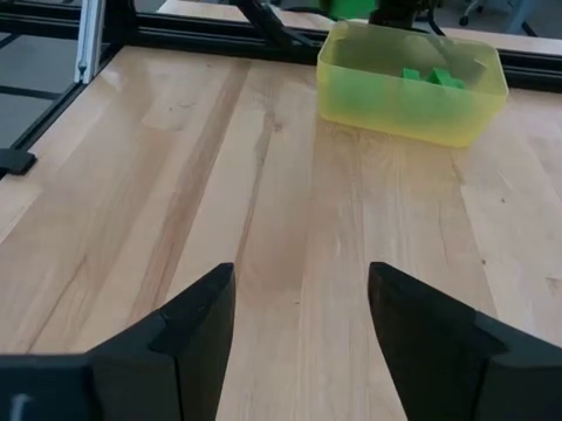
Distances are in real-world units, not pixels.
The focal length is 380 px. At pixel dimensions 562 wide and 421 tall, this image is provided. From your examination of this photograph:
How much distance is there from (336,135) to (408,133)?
0.07 meters

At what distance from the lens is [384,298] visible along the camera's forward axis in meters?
0.09

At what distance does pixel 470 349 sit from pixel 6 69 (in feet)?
8.12

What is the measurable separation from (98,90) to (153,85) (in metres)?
0.06

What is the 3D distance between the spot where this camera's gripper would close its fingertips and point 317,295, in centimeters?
16.6

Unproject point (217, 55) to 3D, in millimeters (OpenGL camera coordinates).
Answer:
(-88, 213, -518)

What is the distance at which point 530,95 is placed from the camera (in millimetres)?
488

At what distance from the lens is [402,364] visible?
0.284ft

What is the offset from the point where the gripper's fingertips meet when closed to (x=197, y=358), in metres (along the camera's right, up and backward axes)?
(-0.021, -0.008, 0.042)

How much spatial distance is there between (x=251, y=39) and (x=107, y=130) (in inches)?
9.60

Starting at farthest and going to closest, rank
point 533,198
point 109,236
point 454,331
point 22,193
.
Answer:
point 533,198
point 22,193
point 109,236
point 454,331

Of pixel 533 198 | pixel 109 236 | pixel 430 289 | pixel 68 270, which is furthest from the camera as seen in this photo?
pixel 533 198

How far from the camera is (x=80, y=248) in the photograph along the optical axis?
0.28m

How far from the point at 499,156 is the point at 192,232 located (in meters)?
0.32

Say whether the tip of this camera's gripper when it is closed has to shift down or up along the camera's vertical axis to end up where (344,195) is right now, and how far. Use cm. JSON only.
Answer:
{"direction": "up", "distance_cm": 3.2}

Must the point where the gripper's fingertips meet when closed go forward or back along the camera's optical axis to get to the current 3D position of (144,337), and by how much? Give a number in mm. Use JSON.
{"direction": "back", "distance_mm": 47}

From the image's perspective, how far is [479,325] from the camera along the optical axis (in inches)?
2.70

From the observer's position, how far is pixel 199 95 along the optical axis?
444 millimetres

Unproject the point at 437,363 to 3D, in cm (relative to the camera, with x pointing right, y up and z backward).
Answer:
(2.9, -2.9, -7.2)

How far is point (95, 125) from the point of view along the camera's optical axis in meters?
0.39

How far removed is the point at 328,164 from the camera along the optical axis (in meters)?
0.37

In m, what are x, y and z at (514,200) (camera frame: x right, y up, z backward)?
(0.211, 0.009, -0.351)

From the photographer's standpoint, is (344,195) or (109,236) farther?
(344,195)

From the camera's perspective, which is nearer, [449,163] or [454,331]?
[454,331]

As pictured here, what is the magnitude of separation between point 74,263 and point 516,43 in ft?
2.09

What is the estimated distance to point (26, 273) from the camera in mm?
264

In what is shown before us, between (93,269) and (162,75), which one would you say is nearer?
(93,269)
